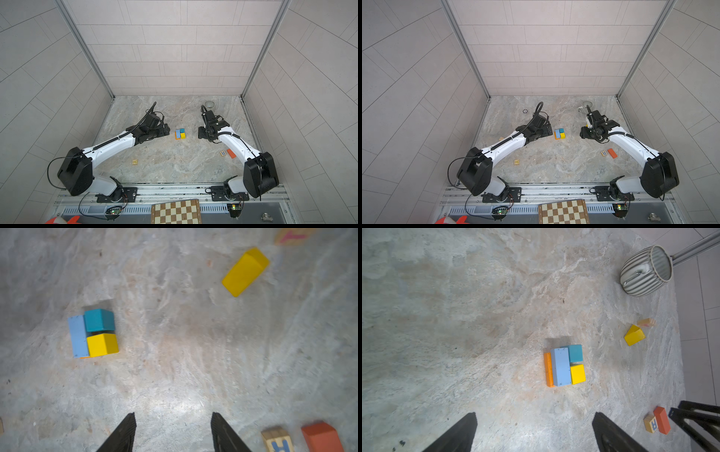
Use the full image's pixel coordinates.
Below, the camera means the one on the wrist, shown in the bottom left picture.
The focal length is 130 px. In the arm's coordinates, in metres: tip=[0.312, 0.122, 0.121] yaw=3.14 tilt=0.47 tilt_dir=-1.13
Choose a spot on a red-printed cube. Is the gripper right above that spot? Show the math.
Red-printed cube: pixel (290, 236)
Spot straight below the gripper: (185, 379)
Offset right in the image ≈ 0.124 m
Offset up in the image ≈ 0.170 m
Image right, in the arm's axes = (cos(yaw), sin(yaw)) = (cos(3.14), sin(3.14)) = (-1.000, 0.002)
Image up, in the arm's axes = (-sin(yaw), cos(yaw)) = (-0.002, -1.000)
Move = offset right × image right + offset up × image up = 0.124 × (-1.000, 0.002) + 0.170 × (-0.002, -1.000) = (-0.124, -0.170) m
Target = tip + move = (0.312, 0.122) + (-0.124, -0.170) = (0.188, -0.048) m
Distance to move = √((-0.124)² + (-0.170)²) = 0.210 m
Lined up (within 0.02 m)? 0.210 ≥ 0.02, so no
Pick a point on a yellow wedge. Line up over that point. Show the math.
Yellow wedge: pixel (244, 271)
Spot straight below the gripper: (185, 379)
Offset right in the image ≈ 0.075 m
Offset up in the image ≈ 0.135 m
Image right, in the arm's axes = (cos(yaw), sin(yaw)) = (cos(3.14), sin(3.14)) = (-1.000, 0.002)
Image up, in the arm's axes = (-sin(yaw), cos(yaw)) = (-0.002, -1.000)
Move = offset right × image right + offset up × image up = 0.075 × (-1.000, 0.002) + 0.135 × (-0.002, -1.000) = (-0.075, -0.135) m
Target = tip + move = (0.312, 0.122) + (-0.075, -0.135) = (0.237, -0.013) m
Distance to move = √((-0.075)² + (-0.135)²) = 0.154 m
Lined up before the move (within 0.02 m)? 0.154 ≥ 0.02, so no
